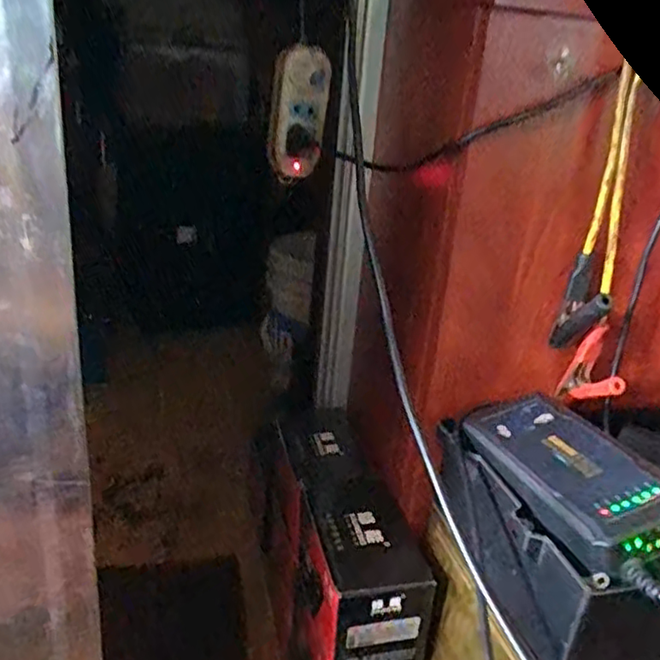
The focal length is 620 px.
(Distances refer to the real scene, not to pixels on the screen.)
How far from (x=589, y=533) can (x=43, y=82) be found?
0.39m

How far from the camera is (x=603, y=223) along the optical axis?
50.9cm

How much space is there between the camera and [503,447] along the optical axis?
49.0 cm

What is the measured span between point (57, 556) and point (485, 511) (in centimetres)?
30.5

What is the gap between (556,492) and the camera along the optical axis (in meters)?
0.43

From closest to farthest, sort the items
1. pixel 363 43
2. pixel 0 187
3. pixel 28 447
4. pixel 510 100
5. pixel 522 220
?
pixel 0 187, pixel 28 447, pixel 510 100, pixel 522 220, pixel 363 43

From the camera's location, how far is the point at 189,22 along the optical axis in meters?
0.56

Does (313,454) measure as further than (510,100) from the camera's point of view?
Yes

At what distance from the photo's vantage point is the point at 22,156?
11.08 inches

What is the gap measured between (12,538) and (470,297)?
388 millimetres

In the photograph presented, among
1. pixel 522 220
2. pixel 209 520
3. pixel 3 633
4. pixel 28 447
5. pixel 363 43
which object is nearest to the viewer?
pixel 28 447

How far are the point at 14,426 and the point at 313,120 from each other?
46.9 centimetres

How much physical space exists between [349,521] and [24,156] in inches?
18.01

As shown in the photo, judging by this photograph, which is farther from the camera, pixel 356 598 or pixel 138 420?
pixel 138 420

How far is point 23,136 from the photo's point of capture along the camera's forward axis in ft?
0.89

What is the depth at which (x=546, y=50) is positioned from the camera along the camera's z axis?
46.0cm

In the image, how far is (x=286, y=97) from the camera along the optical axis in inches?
25.43

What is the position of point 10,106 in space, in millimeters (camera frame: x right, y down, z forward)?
(-138, -97, 271)

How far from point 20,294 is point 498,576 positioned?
1.253 feet

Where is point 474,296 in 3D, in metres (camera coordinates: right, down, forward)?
(0.127, -0.030, 0.547)

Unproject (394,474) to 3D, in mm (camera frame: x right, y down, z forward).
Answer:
(67, 151, 648)

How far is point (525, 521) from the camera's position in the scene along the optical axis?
43.6 centimetres

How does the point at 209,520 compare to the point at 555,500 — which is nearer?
the point at 555,500
